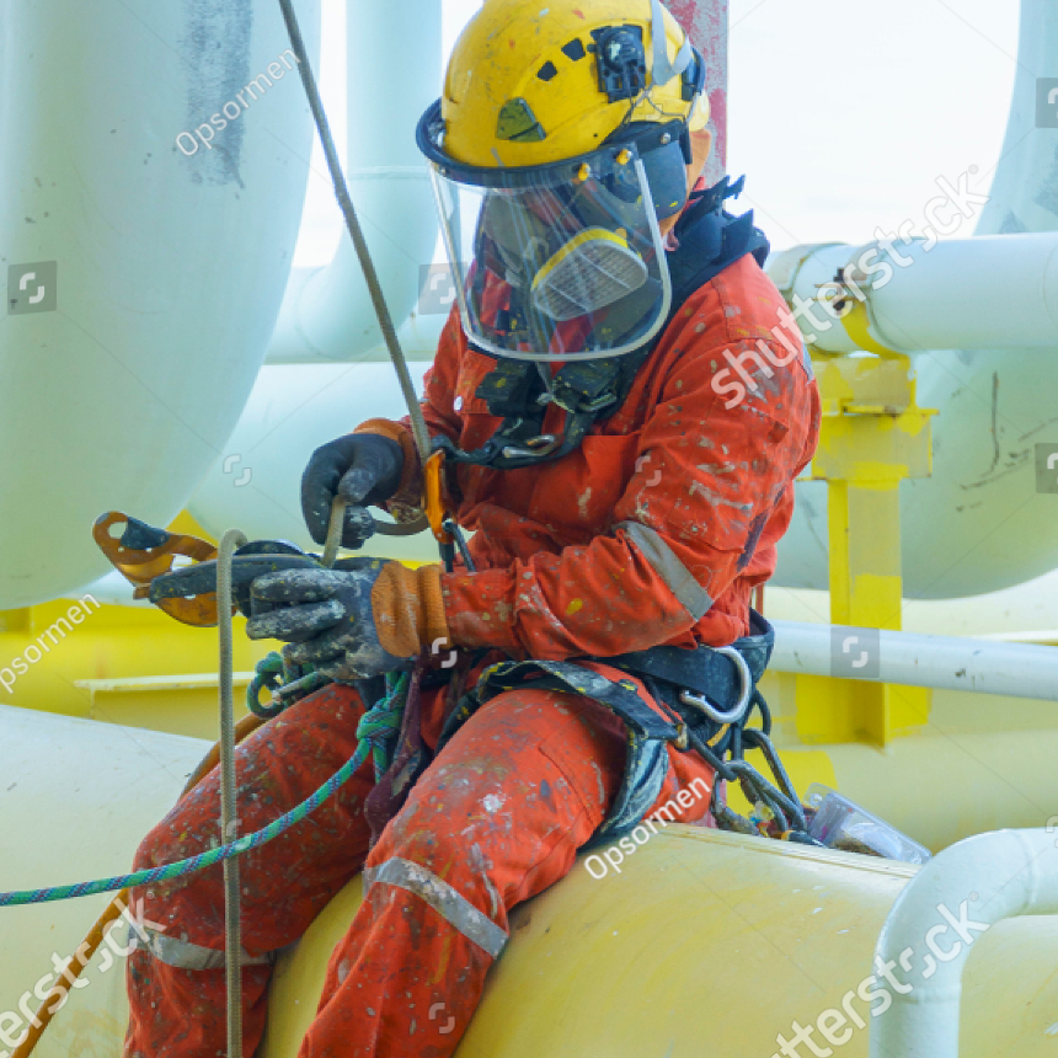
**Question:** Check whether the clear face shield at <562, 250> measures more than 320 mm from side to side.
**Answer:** No

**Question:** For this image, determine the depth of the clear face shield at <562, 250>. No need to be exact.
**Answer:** 268 cm

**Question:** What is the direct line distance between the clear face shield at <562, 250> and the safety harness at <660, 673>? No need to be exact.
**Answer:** 43 cm

